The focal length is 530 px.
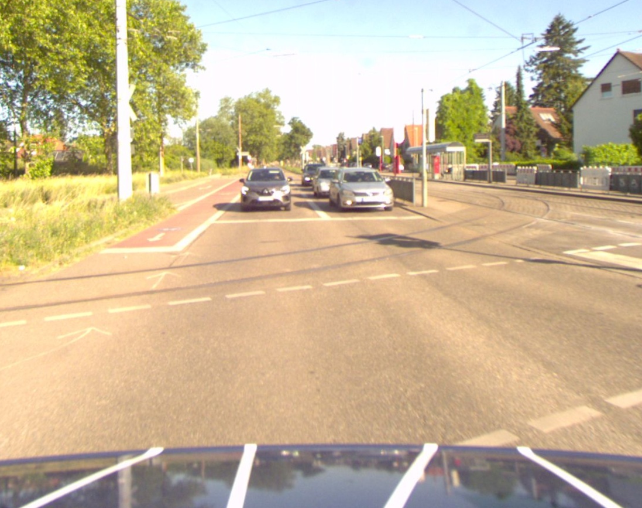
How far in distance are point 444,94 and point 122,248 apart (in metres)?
70.9

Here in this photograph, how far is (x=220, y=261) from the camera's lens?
9773mm

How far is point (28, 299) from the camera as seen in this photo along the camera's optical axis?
6.83 m

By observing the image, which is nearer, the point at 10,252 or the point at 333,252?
the point at 10,252

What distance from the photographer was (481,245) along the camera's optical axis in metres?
11.4

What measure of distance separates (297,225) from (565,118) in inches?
3069

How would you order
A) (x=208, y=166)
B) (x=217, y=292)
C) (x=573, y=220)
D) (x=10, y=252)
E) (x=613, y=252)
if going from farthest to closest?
(x=208, y=166) > (x=573, y=220) > (x=613, y=252) > (x=10, y=252) > (x=217, y=292)

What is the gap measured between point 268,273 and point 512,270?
371cm

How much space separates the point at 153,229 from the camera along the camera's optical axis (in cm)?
1477

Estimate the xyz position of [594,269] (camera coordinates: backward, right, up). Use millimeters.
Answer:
(-8843, 4058, -164)

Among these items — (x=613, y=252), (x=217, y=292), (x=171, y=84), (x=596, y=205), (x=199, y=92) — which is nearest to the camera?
(x=217, y=292)

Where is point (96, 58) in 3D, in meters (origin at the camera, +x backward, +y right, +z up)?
(-36.61, -16.95, 14.50)

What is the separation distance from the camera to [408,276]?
821cm

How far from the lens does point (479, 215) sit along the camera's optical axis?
16.9 meters

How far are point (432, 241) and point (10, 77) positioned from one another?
39.8 meters

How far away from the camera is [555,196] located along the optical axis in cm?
2460

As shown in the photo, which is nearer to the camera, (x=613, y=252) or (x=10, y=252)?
(x=10, y=252)

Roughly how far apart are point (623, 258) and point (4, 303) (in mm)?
9541

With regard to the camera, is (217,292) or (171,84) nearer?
(217,292)

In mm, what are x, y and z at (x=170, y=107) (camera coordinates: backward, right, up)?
(-39102, -11876, 11266)

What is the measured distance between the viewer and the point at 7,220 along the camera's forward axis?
987cm

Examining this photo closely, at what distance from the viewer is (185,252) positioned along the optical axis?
10604 millimetres

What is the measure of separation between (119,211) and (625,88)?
173 ft
